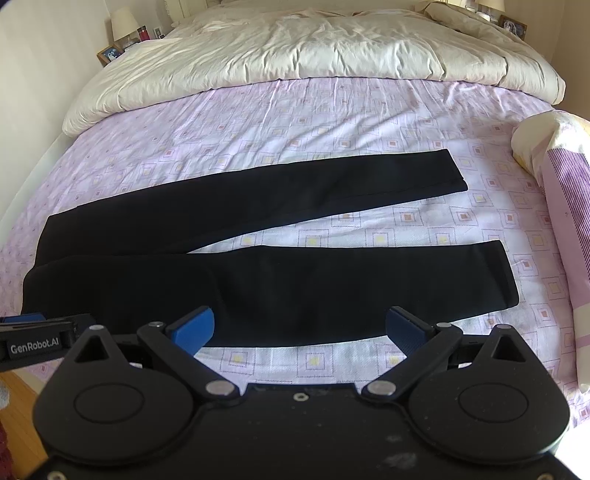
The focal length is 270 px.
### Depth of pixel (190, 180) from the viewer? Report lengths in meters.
0.435

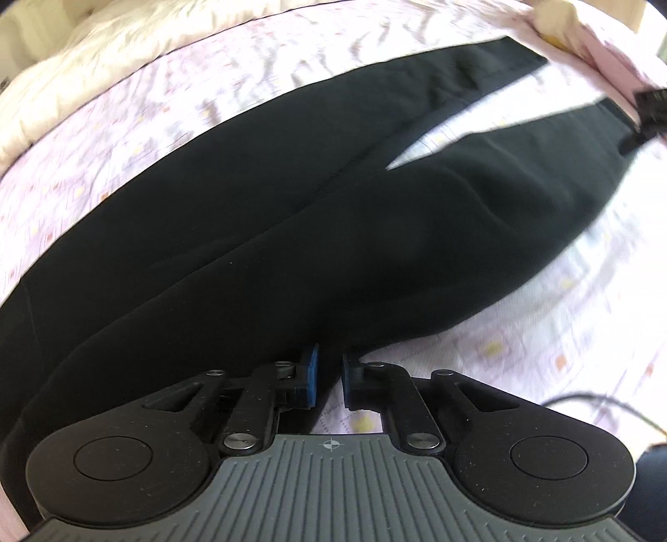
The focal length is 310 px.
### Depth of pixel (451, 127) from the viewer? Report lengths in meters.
0.229

